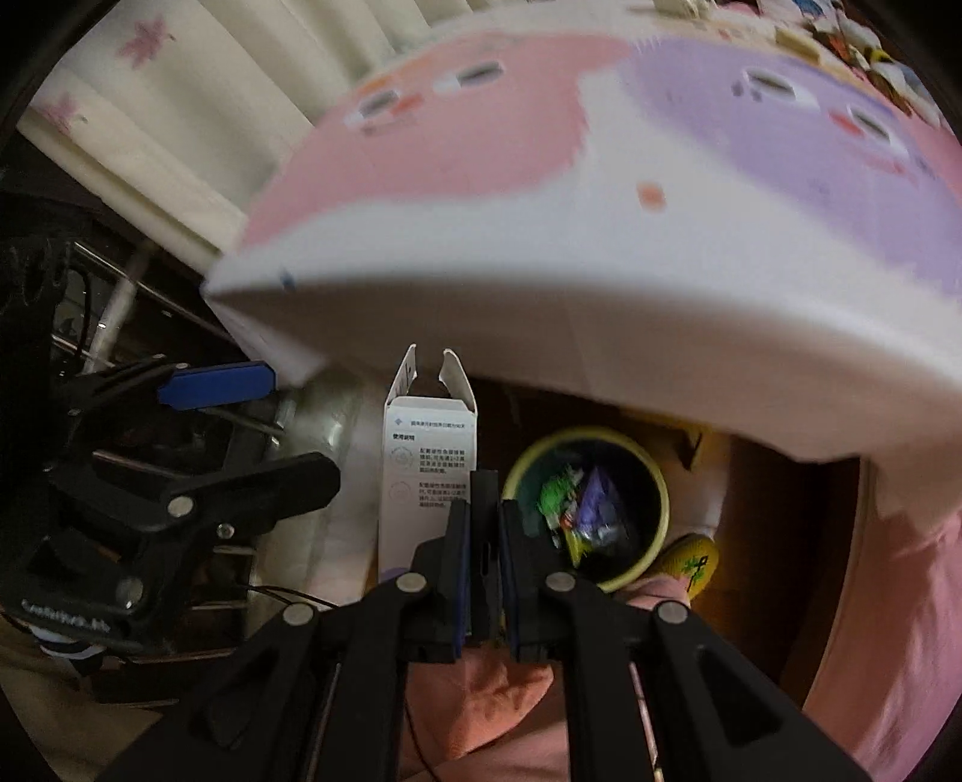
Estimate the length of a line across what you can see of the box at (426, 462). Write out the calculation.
Real span ≈ 3.2 cm
Edges: (382, 461), (474, 465)
Span in pixels = √((474 − 382)² + (465 − 461)²) = 92 px
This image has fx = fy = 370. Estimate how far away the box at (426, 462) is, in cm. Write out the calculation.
Distance from the camera = focal length × real span ÷ span in pixels = 370 × 3.2 ÷ 92 = 12.9 cm
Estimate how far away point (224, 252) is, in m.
0.272
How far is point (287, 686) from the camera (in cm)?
4.3
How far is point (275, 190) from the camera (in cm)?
27.1
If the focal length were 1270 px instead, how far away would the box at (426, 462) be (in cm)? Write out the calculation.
Distance from the camera = focal length × real span ÷ span in pixels = 1270 × 3.2 ÷ 92 = 44.2 cm
